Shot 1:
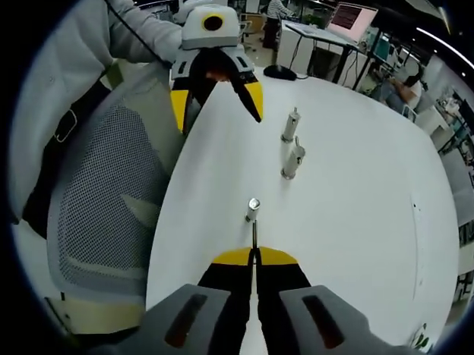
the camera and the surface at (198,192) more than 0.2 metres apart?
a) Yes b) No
a) Yes
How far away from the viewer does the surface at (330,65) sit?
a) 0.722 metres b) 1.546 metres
b) 1.546 metres
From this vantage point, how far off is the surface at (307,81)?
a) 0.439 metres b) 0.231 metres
a) 0.439 metres
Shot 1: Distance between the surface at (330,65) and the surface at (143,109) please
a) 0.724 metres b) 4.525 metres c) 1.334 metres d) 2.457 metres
d) 2.457 metres
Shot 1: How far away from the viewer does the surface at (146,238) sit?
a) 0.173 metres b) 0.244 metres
b) 0.244 metres
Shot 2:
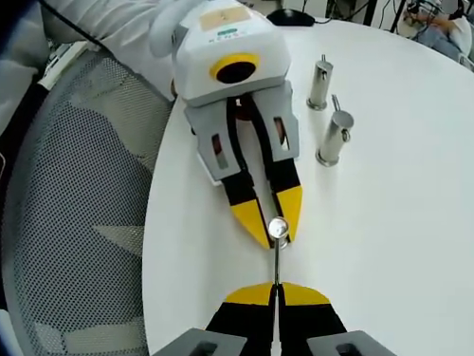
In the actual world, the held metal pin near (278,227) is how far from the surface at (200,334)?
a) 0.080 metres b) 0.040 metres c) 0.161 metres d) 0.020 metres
a) 0.080 metres
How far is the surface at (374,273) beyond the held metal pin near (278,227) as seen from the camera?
0.022 metres
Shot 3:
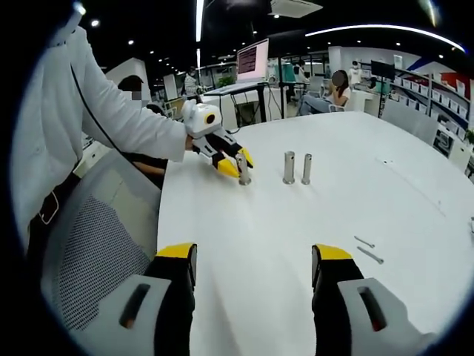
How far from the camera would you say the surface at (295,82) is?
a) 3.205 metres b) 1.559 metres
b) 1.559 metres
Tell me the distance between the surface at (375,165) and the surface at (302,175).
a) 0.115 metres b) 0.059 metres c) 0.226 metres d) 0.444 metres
c) 0.226 metres
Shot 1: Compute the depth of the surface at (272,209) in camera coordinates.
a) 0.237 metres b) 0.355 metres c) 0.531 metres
a) 0.237 metres
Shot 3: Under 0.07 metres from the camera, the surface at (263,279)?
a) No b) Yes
a) No
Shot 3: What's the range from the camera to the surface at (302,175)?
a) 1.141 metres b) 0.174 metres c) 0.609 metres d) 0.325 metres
d) 0.325 metres
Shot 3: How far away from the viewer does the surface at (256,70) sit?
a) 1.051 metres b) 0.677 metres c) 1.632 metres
b) 0.677 metres
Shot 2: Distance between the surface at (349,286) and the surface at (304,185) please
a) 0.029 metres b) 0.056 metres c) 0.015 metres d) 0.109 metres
d) 0.109 metres
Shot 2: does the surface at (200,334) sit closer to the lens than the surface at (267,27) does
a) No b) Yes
b) Yes
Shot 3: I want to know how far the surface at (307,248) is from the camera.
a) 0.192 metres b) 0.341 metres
a) 0.192 metres
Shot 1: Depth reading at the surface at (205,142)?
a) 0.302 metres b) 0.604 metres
a) 0.302 metres
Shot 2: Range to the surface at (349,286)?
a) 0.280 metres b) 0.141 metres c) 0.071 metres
b) 0.141 metres
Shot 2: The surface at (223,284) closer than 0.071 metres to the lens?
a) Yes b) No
b) No
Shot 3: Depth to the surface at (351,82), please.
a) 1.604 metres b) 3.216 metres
b) 3.216 metres
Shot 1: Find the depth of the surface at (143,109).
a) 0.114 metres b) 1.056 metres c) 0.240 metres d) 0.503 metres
c) 0.240 metres
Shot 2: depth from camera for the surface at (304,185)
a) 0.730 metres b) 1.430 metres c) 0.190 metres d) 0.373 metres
c) 0.190 metres
